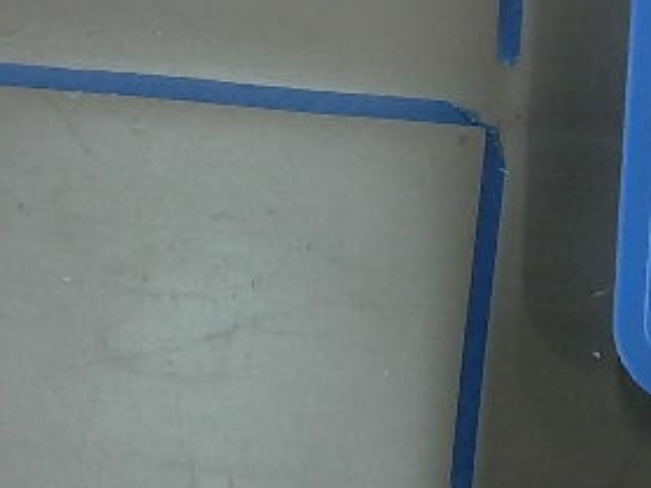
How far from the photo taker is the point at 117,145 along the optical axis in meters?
0.483

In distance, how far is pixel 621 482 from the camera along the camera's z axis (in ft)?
1.624

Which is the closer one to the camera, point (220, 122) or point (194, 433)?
point (220, 122)

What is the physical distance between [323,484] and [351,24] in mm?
209

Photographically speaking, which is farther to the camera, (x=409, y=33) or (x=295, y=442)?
(x=295, y=442)

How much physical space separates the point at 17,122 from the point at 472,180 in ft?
0.656

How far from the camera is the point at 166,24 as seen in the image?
469 mm

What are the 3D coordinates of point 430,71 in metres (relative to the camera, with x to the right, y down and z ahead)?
(0.045, -0.074, 0.462)

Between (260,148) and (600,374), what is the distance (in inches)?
7.17

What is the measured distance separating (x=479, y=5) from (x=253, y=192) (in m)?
0.127

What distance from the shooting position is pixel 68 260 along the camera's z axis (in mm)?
497

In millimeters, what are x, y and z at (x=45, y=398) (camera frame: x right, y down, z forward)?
(-127, 70, 513)

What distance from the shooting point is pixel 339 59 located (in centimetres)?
46.5

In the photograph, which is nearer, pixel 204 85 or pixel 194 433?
pixel 204 85

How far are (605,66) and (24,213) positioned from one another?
262mm

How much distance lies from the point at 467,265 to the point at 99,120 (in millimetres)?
173

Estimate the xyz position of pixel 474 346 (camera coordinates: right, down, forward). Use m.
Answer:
(0.067, 0.046, 0.488)

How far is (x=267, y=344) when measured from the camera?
497 millimetres

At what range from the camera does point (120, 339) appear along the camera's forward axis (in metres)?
0.503

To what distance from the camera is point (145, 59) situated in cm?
47.3

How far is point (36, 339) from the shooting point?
1.663ft
